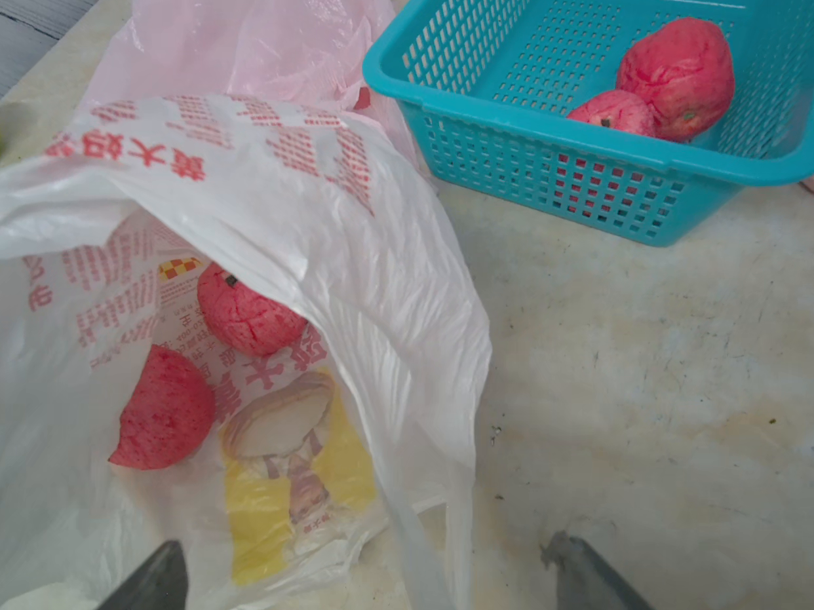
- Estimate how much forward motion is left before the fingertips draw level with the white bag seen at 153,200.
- In the pointing direction, the distance still to close between the jaws and the white bag seen at 153,200 is 0.048 m.
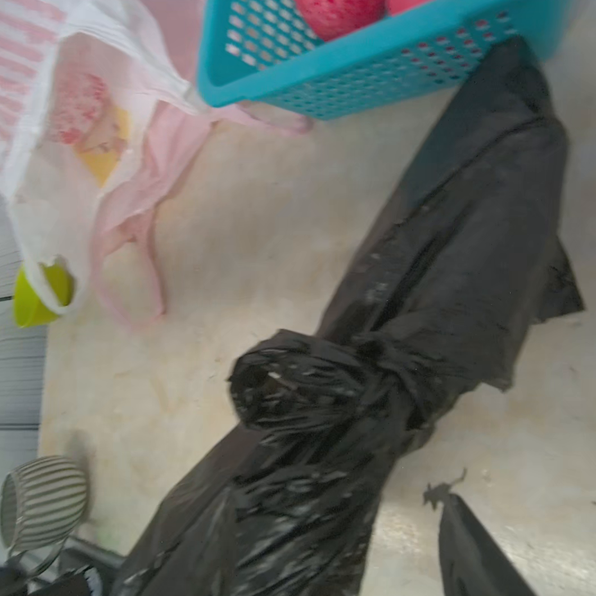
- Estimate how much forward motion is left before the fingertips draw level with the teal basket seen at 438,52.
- In the pointing direction, the distance still to close between the jaws and the teal basket seen at 438,52 is 0.178 m.
